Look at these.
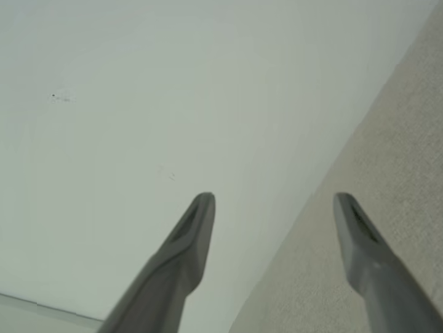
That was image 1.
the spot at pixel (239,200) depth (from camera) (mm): 714
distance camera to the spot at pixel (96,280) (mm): 987
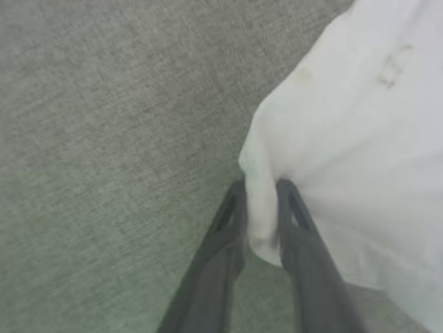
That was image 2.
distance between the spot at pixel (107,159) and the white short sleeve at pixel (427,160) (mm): 106
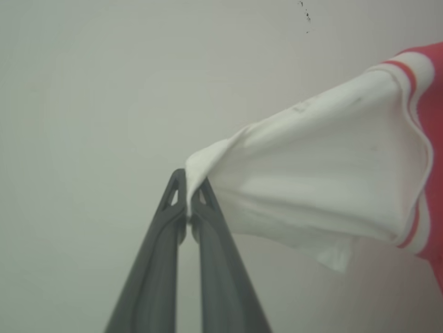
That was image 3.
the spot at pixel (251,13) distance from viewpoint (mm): 362
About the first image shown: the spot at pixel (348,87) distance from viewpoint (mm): 530
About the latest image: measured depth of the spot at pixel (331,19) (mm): 375
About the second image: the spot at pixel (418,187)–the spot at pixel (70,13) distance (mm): 126
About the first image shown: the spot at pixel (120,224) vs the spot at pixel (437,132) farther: spot at pixel (120,224)
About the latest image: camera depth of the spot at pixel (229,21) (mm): 358
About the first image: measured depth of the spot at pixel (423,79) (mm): 271
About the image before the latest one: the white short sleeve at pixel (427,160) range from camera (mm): 87
